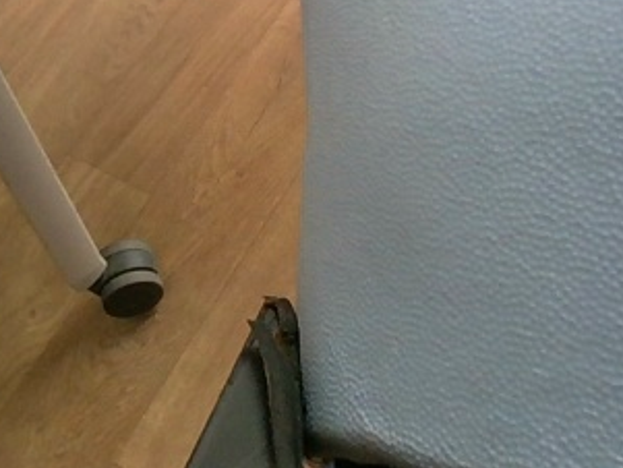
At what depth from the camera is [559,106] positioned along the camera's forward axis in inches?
2.47

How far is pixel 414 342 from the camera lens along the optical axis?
71 mm

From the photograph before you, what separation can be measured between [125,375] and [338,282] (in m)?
0.635

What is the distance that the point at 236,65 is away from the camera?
80.1cm

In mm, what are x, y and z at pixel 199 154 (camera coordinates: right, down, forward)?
(-105, -75, 765)

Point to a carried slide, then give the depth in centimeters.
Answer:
(607, 56), 6.1 centimeters

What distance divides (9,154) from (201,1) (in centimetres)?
39.6

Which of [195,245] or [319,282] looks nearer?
[319,282]

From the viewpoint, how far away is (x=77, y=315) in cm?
71.9

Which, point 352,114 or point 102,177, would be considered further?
point 102,177

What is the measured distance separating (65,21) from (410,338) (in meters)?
0.906

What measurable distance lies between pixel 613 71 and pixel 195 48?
0.795 metres

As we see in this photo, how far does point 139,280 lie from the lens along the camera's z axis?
2.132 feet

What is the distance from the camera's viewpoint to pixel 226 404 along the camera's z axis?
73 mm

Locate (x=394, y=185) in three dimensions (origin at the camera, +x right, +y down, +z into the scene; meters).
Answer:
(0.007, -0.004, 0.072)

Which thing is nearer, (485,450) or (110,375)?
(485,450)

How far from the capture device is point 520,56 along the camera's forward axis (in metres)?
0.064

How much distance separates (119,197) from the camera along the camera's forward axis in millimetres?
764

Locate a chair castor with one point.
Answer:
(127,282)
